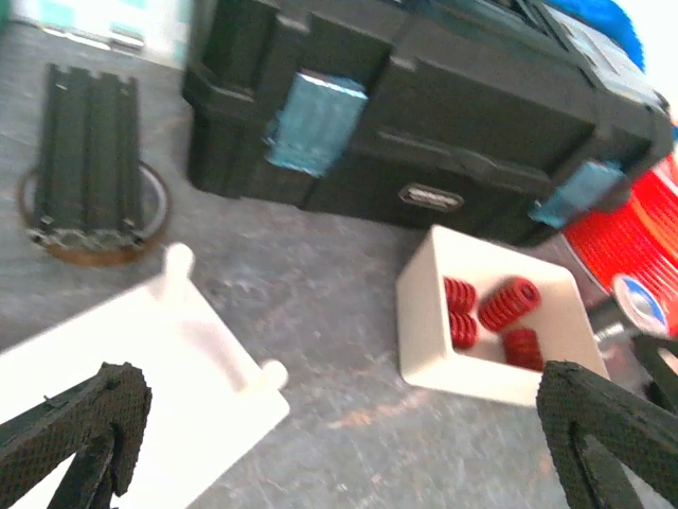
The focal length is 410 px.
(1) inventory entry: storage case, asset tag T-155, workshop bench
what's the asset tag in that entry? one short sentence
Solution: the asset tag is T-155.
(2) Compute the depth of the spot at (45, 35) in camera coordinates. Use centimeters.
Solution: 37.4
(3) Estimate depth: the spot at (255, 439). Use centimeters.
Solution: 25.7
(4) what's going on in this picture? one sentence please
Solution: two dark textured gripper fingers reach over a worn grey surface with a dark latched case, a cream box holding red ribbed pieces, a white panel and some other workshop items.
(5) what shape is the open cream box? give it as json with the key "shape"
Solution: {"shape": "rectangular"}
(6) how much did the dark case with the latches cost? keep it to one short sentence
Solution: i can't tell its price from the photo.
